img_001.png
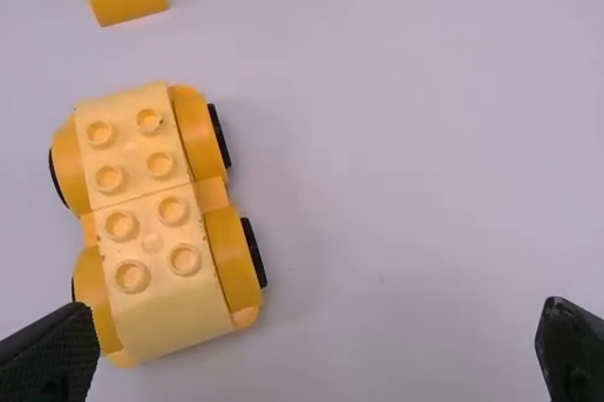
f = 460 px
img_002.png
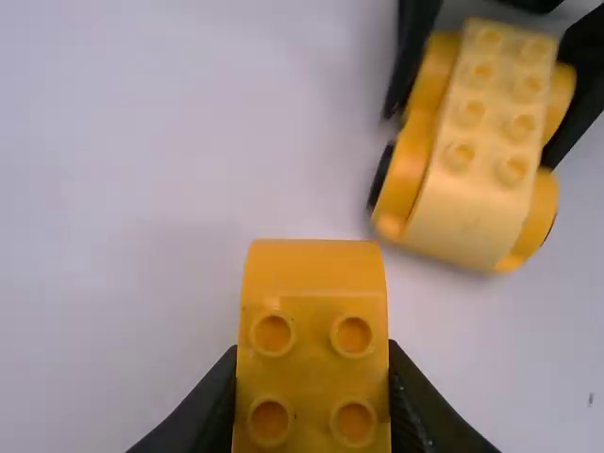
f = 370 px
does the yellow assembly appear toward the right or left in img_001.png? left
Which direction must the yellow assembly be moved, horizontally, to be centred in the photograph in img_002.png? left
